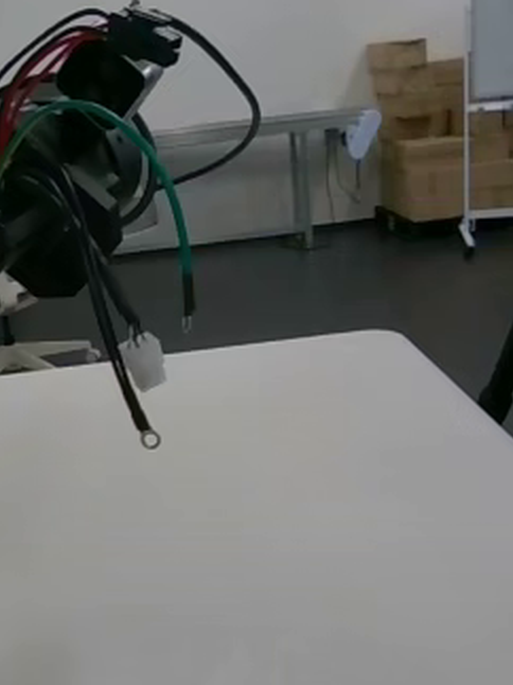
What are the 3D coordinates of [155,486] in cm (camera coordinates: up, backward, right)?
(-15.2, -86.8, -10.6)

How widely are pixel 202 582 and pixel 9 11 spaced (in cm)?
467.7

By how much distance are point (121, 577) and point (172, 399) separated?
0.41 meters

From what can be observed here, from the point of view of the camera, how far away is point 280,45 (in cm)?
496.9

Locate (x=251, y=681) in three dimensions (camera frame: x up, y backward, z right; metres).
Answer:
(-0.237, -0.574, -0.004)

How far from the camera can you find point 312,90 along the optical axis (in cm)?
506.5

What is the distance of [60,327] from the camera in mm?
3857

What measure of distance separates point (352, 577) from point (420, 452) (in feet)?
0.78

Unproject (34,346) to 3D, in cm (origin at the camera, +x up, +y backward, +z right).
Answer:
(-1.8, -332.4, -89.8)

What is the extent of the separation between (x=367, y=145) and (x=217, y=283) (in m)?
1.35

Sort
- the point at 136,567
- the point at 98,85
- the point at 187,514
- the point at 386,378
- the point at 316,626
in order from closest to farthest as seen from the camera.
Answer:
1. the point at 98,85
2. the point at 316,626
3. the point at 136,567
4. the point at 187,514
5. the point at 386,378

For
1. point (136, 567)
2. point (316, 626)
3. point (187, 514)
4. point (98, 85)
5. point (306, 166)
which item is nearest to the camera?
point (98, 85)

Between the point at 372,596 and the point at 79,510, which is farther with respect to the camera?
the point at 79,510

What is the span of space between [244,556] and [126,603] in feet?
0.37

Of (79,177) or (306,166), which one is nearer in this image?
(79,177)

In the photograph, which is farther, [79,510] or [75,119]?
[79,510]

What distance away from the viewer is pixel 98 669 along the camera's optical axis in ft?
1.95

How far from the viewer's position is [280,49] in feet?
16.31

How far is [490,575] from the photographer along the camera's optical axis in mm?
674

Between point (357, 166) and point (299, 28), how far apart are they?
887 mm

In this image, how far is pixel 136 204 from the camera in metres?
0.46

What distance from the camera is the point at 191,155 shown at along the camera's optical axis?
497.7 centimetres

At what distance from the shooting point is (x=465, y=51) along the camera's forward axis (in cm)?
514.1
